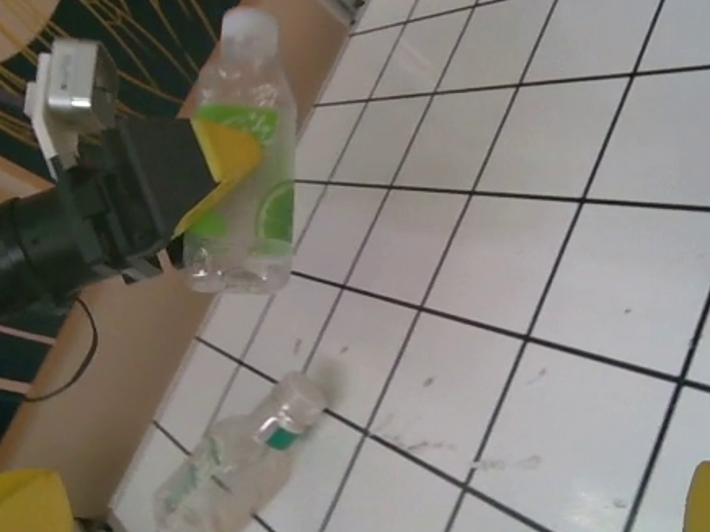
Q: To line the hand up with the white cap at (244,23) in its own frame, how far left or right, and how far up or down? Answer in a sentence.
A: The gripper should go 70 millimeters to the left and 31 millimeters up.
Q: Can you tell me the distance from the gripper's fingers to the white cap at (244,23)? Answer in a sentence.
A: The straight-line distance between the gripper tips and the white cap at (244,23) is 326 millimeters.
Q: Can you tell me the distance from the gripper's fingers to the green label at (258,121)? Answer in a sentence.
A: The straight-line distance between the gripper tips and the green label at (258,121) is 279 millimeters.
